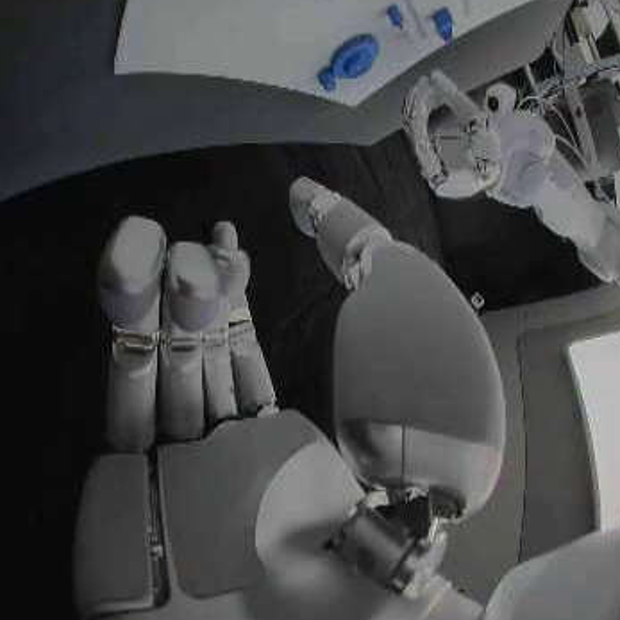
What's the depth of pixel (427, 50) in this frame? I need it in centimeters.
25.4
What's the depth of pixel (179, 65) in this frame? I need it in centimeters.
13.7
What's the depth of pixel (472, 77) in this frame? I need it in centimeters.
41.1
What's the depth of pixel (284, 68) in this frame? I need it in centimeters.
20.9
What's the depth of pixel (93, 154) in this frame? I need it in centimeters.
16.3
